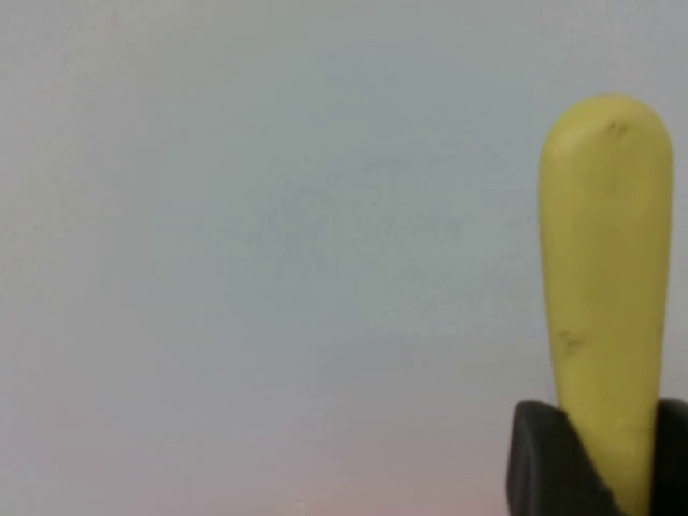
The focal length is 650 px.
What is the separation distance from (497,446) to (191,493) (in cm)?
16.8

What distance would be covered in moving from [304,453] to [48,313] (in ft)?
0.55

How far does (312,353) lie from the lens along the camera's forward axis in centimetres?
28.4

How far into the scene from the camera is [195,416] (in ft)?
1.06

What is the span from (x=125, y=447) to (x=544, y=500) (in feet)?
1.05

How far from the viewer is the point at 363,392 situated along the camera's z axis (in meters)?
0.28

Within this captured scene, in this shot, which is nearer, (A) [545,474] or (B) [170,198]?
(A) [545,474]

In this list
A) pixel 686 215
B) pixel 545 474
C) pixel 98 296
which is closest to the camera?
pixel 545 474

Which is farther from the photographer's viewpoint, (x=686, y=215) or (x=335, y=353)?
(x=335, y=353)

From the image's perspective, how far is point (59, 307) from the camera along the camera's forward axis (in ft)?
1.16

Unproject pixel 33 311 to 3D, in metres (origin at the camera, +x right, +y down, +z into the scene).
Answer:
(-0.170, 0.022, 0.364)

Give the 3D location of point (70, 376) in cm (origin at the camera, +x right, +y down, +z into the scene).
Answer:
(-15.1, 5.8, 36.5)

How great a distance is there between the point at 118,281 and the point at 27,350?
96 millimetres

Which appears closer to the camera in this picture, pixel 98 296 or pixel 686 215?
pixel 686 215

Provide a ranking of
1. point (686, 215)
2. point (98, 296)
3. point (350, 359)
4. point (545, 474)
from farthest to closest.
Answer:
1. point (98, 296)
2. point (350, 359)
3. point (686, 215)
4. point (545, 474)

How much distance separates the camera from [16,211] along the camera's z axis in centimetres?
34.8

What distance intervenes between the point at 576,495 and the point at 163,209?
0.818ft

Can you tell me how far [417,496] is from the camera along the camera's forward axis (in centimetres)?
28.1

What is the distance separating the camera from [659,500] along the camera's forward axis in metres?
0.11

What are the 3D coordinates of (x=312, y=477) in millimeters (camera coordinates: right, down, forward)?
(-14, 94, 299)

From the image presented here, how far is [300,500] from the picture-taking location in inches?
12.04

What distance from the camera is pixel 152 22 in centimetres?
27.7

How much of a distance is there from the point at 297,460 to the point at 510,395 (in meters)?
0.10
